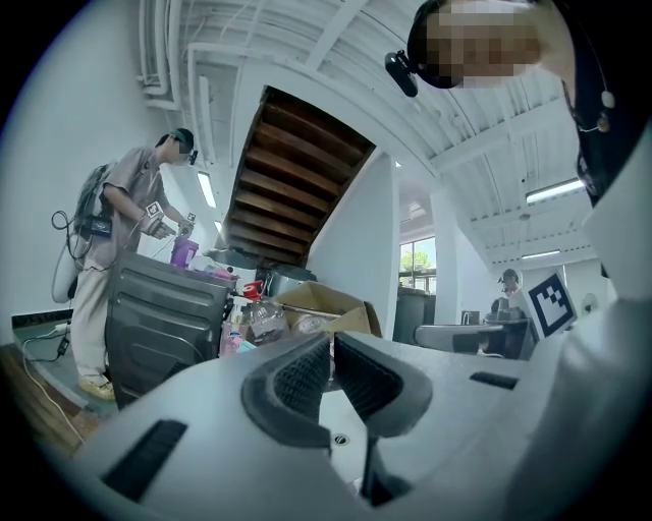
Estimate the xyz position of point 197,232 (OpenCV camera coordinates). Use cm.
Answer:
(-297.1, -59.5, 284.7)

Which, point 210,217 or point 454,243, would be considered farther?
point 210,217

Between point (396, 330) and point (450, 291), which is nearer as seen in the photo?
point (396, 330)

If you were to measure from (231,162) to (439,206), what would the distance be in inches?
109.78

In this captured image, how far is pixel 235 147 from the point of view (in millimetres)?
1448

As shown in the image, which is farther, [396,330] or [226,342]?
[396,330]

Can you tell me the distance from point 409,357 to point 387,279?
110.8cm

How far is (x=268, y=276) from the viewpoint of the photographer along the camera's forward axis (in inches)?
66.95

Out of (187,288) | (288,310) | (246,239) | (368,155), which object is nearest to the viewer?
(187,288)

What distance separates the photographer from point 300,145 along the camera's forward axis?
134.7 cm

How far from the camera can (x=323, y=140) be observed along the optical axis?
4.514 feet

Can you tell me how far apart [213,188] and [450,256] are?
3.718 m

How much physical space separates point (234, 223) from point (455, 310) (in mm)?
2845

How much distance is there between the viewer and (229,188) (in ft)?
7.799

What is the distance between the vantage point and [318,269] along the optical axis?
87.02 inches

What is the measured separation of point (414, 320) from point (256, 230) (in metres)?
2.225

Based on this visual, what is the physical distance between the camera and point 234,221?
6.309 feet

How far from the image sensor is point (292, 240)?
2314mm

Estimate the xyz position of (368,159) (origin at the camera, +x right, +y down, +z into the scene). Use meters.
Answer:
(0.478, -1.190, 1.618)

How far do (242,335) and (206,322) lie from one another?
0.233 m

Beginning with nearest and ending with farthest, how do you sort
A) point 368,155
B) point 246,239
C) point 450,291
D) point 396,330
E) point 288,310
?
point 288,310
point 396,330
point 450,291
point 368,155
point 246,239

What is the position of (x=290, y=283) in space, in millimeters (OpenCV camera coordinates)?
(-372, 247, 1497)

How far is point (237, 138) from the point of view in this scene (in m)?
1.331
